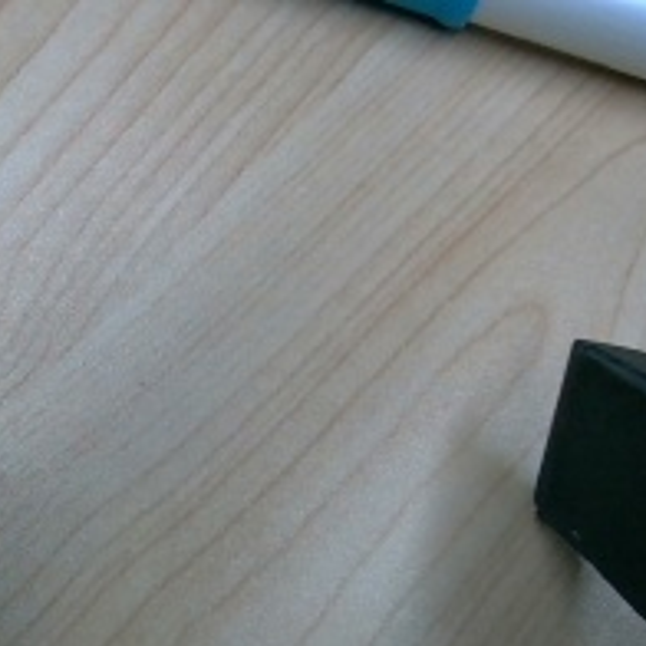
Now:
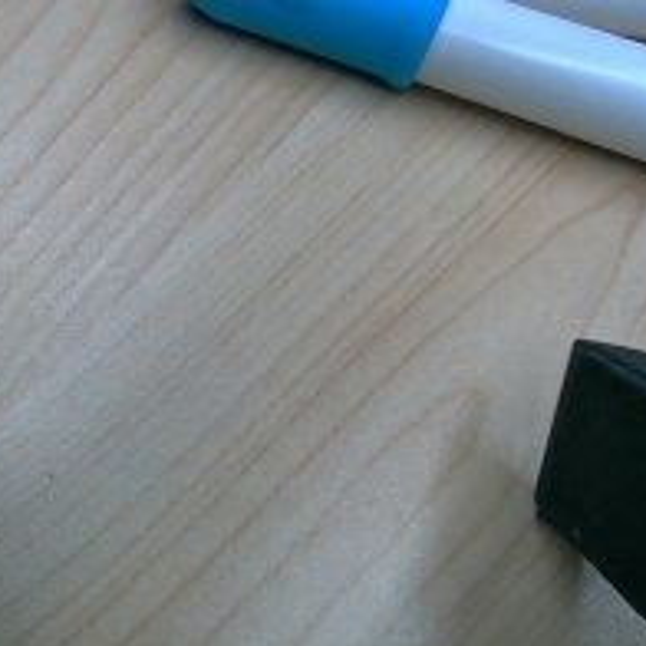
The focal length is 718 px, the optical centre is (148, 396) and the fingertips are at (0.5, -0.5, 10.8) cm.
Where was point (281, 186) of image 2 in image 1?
[343, 121]
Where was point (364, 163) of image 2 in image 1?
[422, 99]
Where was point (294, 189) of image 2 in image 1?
[356, 124]
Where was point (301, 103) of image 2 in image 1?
[359, 44]
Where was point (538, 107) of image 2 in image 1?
[589, 42]
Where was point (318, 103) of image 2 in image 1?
[375, 44]
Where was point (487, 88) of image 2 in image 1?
[540, 25]
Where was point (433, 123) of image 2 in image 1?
[486, 62]
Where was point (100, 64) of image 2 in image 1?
[166, 8]
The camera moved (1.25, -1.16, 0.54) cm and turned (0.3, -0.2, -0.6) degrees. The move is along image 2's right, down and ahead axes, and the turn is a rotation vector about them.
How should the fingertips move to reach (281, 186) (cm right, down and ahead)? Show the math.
Match in image 1: (343, 121)
Lens distortion: small
With the camera's turn undone = (343, 121) rotated by (-0.3, 0.2, 0.6) degrees = (348, 127)
Shift in x = 348 - 281 = 67 px
Pixels from centre = 348 - 148 = 200 px
Depth = (focal length * move right - pixels from centre * move ahead) / shift = (718 * 1.25 - 200 * 0.54) / 67 = (897.5 - 108) / 67 = 789.5 / 67 = 11.8 cm
Right of the camera = (x - centre x) * depth / focal length = (281 - 148) * 11.8 / 718 = 2.2 cm
Down from the camera = (y - centre y) * depth / focal length = (186 - 396) * 11.8 / 718 = -3.5 cm
Offset = (right, down, depth) - fingertips = (2.2, -3.5, 11.8) - (0.5, -0.5, 10.8) = (1.7, -3.0, 1.0) cm
Would closing now pinch that exact spot? no
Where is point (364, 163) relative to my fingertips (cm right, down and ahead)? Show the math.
Match in image 1: (422, 99)
Lens distortion: small
With the camera's turn undone = (422, 99) rotated by (-0.3, 0.2, 0.6) degrees = (427, 106)
Shift in x = 427 - 364 = 63 px
Pixels from centre = 427 - 148 = 279 px
Depth = (focal length * move right - pixels from centre * move ahead) / shift = (718 * 1.25 - 279 * 0.54) / 63 = (897.5 - 150.66) / 63 = 746.84 / 63 = 11.9 cm
Right of the camera = (x - centre x) * depth / focal length = (364 - 148) * 11.9 / 718 = 3.6 cm
Down from the camera = (y - centre y) * depth / focal length = (163 - 396) * 11.9 / 718 = -3.9 cm
Offset = (right, down, depth) - fingertips = (3.6, -3.9, 11.9) - (0.5, -0.5, 10.8) = (3.1, -3.4, 1.1) cm
Would closing now pinch that exact spot? no
